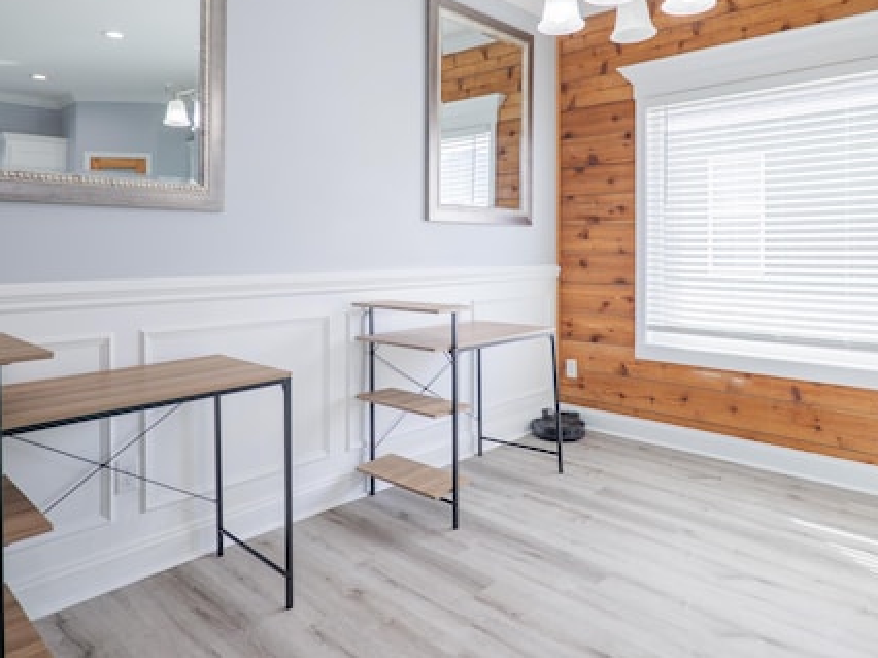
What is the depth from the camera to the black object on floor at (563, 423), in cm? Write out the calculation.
Edge pixels: (529, 424), (586, 428)
Real size across the line of sight ~ 34.0 cm
Apparent size = sqrt((586 - 529)**2 + (428 - 424)**2) = 57 px
Focal length ~ 630 px
Distance from the camera = focal length * real size / apparent size = 630 * 34.0 / 57 = 375.8 cm
